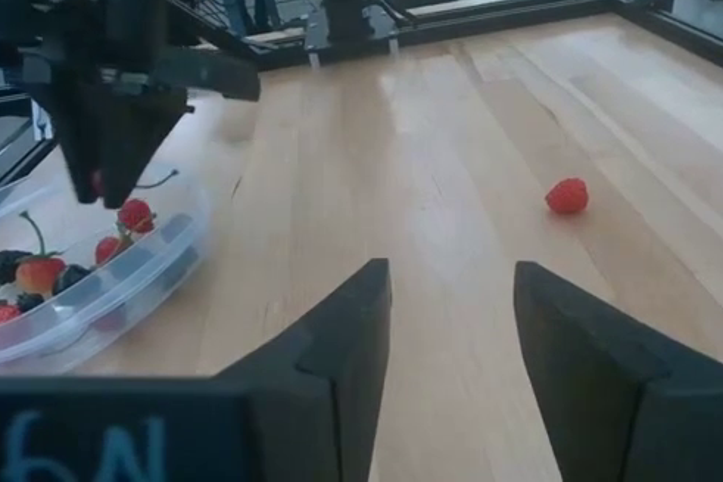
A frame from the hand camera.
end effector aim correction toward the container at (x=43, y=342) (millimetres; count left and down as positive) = (+197, +89)
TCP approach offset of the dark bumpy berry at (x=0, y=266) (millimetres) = 193
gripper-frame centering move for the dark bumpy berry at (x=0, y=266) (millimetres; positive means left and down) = (+287, +88)
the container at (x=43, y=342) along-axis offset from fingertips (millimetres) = 108
